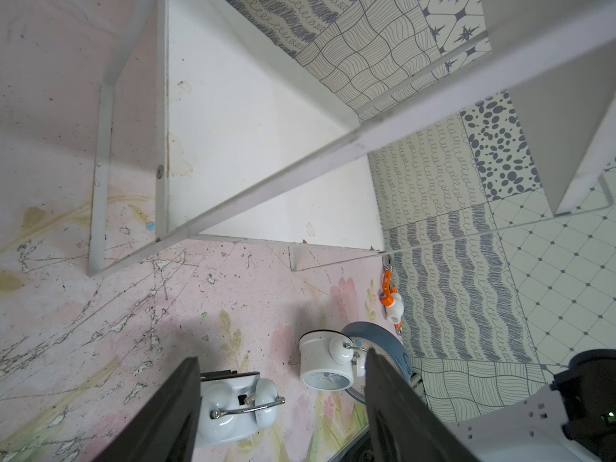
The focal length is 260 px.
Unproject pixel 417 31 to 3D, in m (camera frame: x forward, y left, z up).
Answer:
(0.602, -0.245, 0.422)

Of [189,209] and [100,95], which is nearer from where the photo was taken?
[189,209]

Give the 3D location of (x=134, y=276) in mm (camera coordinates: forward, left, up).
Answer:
(252, 179, -44)

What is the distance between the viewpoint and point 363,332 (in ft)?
1.392

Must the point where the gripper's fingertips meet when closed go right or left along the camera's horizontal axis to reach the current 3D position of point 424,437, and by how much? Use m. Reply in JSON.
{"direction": "right", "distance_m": 0.036}

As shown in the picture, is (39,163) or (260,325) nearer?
(39,163)

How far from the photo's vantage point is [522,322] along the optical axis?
0.648 m

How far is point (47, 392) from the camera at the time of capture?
18.7cm

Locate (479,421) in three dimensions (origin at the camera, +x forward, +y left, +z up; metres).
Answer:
(0.359, -0.216, -0.228)

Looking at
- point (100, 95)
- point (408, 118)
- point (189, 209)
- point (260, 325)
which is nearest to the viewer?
point (408, 118)

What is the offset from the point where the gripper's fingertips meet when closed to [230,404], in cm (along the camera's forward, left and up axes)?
(10.7, 5.3, -8.0)

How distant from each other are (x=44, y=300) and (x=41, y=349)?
0.035 m

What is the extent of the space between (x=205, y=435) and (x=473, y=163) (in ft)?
2.654

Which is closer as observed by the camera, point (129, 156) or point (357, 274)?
point (129, 156)

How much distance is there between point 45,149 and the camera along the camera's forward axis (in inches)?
8.43

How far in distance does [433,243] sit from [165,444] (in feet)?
2.664

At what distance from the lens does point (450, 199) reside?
2.489 ft

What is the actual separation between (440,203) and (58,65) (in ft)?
2.717

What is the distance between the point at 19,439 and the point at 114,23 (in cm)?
39.8

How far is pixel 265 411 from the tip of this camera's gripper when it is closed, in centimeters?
16.6

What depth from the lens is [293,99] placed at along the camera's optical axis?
0.261m

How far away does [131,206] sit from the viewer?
0.263 meters

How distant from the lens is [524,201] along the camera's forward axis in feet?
2.166

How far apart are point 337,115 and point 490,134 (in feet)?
1.899

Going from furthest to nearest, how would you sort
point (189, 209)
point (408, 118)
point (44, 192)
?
point (44, 192)
point (189, 209)
point (408, 118)

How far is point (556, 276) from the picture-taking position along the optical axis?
0.618 metres

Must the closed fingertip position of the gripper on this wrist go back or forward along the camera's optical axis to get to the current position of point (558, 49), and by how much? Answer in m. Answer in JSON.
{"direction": "back", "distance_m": 0.046}
